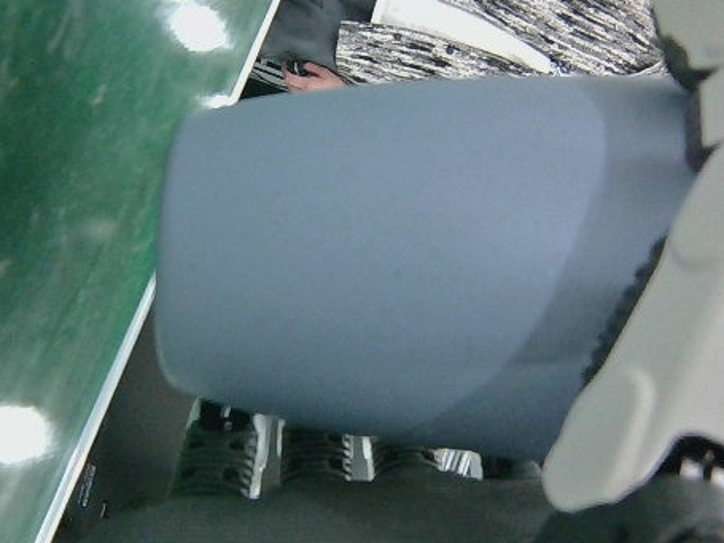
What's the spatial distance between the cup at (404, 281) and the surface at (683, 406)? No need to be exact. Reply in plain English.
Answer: The cup at (404, 281) and the surface at (683, 406) are 4 cm apart.
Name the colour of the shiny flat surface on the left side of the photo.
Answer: Green
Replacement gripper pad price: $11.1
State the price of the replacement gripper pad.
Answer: $11.1
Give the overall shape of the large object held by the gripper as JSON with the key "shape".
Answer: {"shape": "tapered cylinder"}
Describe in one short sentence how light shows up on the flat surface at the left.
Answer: Bright white glare spots reflect off the glossy surface.
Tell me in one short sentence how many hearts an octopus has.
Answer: An octopus has three hearts.
